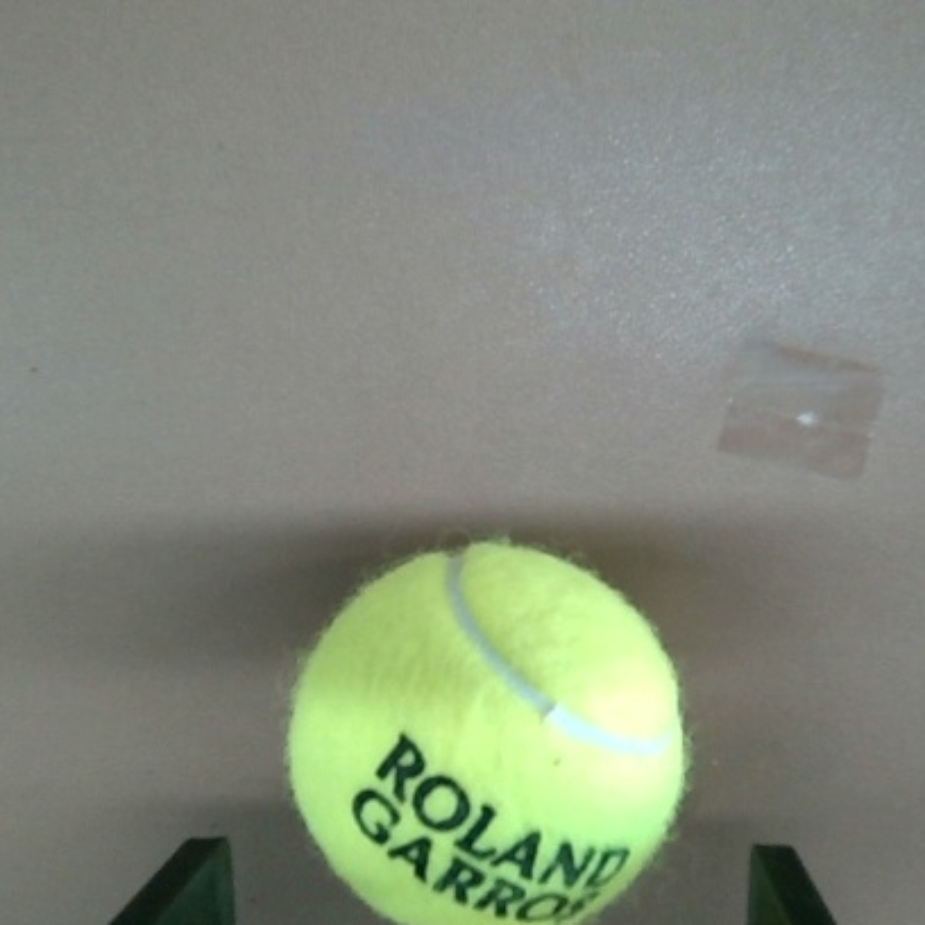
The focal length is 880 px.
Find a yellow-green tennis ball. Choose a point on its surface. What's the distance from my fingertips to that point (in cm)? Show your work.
Where the fingertips would meet: at (498, 867), depth ≈ 16.4 cm
Yellow-green tennis ball: at (488, 749), depth ≈ 12.5 cm
Forward = object depth - fingertip depth = 12.5 - 16.4 = -3.9 cm
Right of the fingertips ≈ 0.1 cm
Down from the fingertips ≈ -3.1 cm
Total distance = √(forward² + right² + down²) = √((-3.9)² + 0.1² + (-3.1)²) = 5.0 cm
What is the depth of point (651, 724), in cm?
13.7
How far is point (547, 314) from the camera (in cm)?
17.7
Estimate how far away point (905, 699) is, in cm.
18.4
